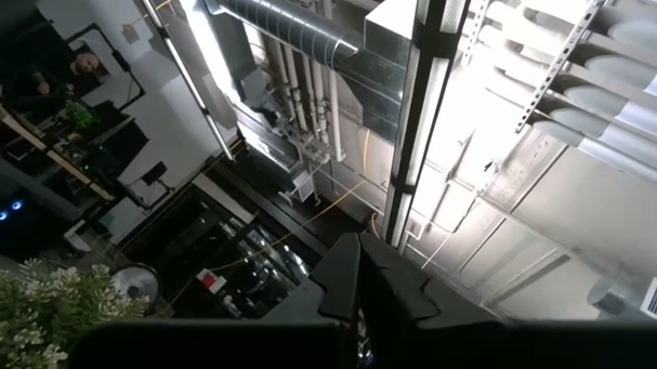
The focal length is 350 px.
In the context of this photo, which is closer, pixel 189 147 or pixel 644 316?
pixel 644 316

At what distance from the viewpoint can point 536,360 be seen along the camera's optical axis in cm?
3.5

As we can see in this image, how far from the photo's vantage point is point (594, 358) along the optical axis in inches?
1.38

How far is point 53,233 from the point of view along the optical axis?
3.101 m

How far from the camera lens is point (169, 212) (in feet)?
14.335

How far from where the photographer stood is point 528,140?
2.089 m

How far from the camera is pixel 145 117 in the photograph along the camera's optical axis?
372.8cm

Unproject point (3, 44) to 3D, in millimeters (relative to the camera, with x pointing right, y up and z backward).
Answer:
(-2549, 1095, -2747)

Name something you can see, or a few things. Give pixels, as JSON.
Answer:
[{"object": "ceiling", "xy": [353, 213]}]

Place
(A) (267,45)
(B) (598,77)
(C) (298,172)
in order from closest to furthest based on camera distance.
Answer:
(B) (598,77) → (A) (267,45) → (C) (298,172)

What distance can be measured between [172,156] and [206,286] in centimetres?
156.5

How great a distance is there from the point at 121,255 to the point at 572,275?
4.497 metres

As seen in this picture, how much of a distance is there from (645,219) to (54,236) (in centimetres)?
441.5

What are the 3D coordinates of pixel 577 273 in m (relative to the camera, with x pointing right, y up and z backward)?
(1.842, -0.657, -2.562)

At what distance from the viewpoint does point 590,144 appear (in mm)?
1544

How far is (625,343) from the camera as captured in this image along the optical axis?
0.114 ft

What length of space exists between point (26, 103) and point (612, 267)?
458.1cm

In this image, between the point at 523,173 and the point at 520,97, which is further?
the point at 523,173
